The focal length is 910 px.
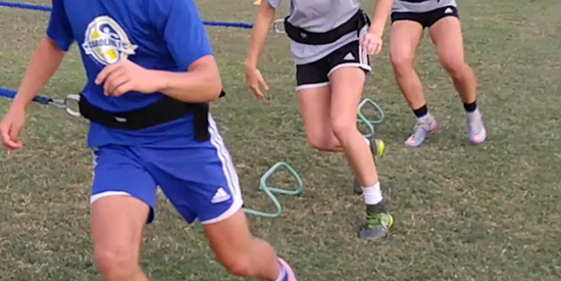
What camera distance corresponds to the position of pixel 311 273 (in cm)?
464

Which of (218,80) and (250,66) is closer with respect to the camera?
(218,80)

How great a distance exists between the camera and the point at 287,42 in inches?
431

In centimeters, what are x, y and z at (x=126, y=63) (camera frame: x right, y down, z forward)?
(-49, -25, 287)

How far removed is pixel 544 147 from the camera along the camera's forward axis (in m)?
7.03

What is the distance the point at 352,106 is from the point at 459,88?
6.33 feet

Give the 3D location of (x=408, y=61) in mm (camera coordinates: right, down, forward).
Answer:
(902, -563, 6681)

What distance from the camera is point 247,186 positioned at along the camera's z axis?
19.2 feet

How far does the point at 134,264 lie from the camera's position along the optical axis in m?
3.16

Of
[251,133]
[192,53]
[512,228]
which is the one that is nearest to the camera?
[192,53]

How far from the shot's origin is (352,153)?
5.16m

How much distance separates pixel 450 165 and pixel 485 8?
8199mm

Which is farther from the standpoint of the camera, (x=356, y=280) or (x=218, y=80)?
(x=356, y=280)

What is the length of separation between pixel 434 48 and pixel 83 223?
669 centimetres

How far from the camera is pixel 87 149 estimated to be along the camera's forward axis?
626cm

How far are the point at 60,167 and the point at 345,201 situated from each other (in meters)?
1.86

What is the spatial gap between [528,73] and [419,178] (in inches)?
153

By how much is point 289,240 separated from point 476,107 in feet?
8.77

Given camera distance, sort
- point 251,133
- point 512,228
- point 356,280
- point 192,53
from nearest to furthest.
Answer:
point 192,53 < point 356,280 < point 512,228 < point 251,133

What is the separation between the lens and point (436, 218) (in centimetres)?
549

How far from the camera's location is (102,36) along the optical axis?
10.6 feet

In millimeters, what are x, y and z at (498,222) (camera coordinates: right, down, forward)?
(1241, 470, 5480)

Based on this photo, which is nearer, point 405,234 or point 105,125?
point 105,125
